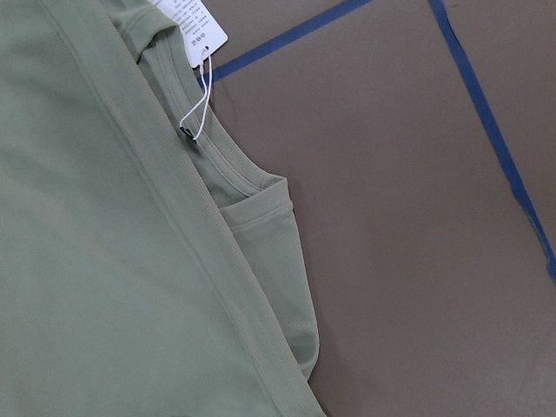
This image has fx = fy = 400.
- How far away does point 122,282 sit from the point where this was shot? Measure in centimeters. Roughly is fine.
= 36
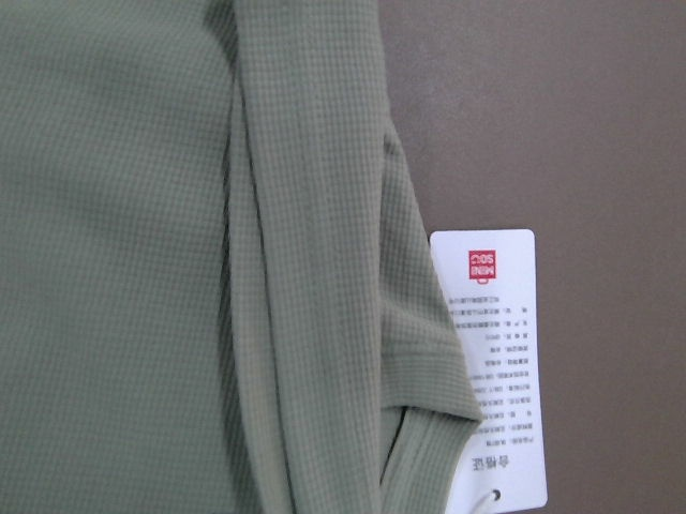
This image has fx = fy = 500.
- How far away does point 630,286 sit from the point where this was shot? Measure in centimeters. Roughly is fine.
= 19
